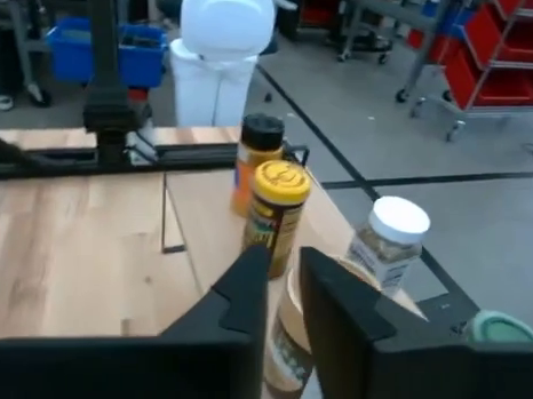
Question: Relative to the photo, should the green lid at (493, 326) be pushed down or up so it arrives at the yellow-lidded jar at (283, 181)?
(A) down
(B) up
Answer: B

Question: gripper left or right of the green lid?
(A) left
(B) right
Answer: A

Question: Compared with the green lid, which side is the yellow-lidded jar on in the image, left or right?
(A) left
(B) right
Answer: A

